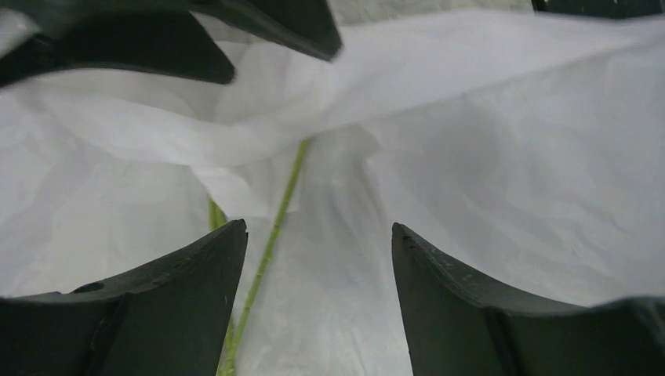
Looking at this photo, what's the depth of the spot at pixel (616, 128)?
20.3 centimetres

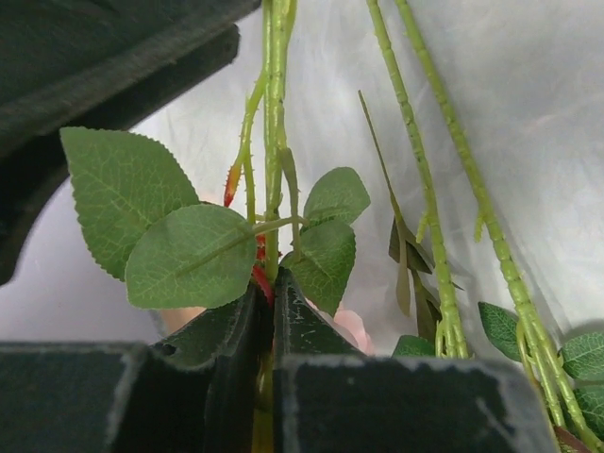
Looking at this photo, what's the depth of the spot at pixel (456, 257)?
20.8 centimetres

